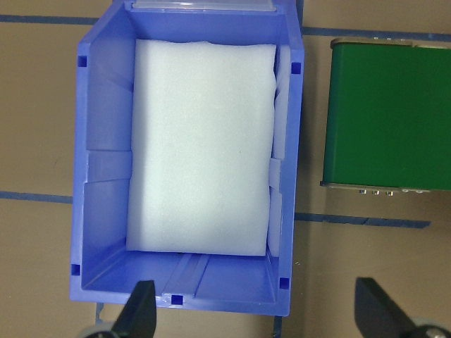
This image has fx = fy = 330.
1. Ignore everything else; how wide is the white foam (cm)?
16.4
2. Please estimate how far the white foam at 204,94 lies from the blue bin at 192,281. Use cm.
20.7
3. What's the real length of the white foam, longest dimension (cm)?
24.7
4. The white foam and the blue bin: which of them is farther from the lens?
white foam
